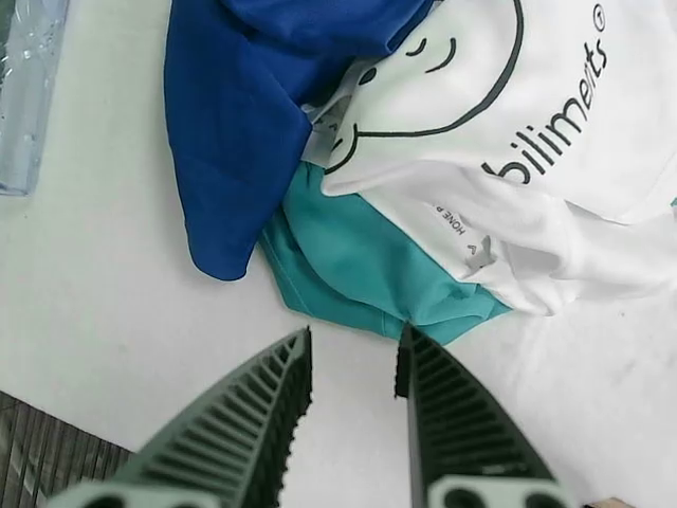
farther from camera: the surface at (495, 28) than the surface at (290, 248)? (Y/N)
N
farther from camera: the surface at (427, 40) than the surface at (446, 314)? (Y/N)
N
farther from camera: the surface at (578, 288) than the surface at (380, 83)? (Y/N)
Y
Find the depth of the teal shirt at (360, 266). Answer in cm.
Roughly 25.8 cm
